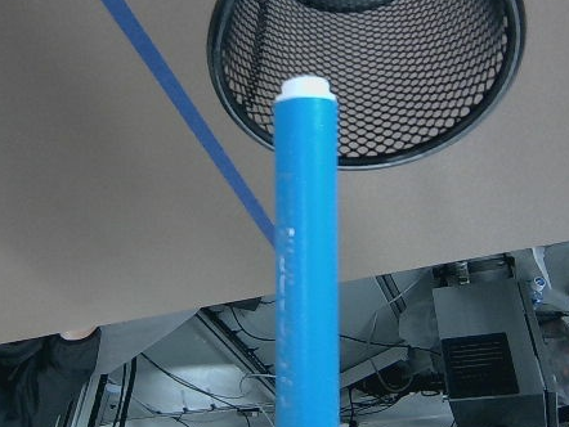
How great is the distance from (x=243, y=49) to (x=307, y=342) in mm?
113

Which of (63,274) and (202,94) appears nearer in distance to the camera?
(202,94)

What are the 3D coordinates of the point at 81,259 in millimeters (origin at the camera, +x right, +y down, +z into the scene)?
(-145, 33, 421)

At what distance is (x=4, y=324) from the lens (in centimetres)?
50.3

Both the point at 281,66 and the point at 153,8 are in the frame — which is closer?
the point at 281,66

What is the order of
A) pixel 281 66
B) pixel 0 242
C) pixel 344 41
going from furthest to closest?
pixel 0 242, pixel 344 41, pixel 281 66

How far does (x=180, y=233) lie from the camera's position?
0.393 m

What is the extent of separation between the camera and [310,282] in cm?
12.6

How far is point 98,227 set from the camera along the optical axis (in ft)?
1.283

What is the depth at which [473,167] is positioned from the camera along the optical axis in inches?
13.16

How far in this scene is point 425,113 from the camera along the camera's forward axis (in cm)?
20.5

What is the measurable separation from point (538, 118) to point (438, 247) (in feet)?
0.370

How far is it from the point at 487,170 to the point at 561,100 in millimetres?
55

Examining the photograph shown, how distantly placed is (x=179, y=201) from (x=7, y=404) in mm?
830

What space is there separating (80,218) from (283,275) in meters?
0.289

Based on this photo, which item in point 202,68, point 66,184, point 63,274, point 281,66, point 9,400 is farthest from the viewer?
point 9,400

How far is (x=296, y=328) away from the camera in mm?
128

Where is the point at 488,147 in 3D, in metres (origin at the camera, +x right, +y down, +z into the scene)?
(0.109, -0.036, 0.322)

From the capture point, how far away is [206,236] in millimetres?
394

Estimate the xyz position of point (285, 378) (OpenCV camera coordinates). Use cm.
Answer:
(0.0, 3.7, 13.3)

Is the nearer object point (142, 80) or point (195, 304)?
point (142, 80)

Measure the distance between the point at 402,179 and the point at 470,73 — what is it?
15.3cm

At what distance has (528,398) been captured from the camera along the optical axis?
4.434 ft
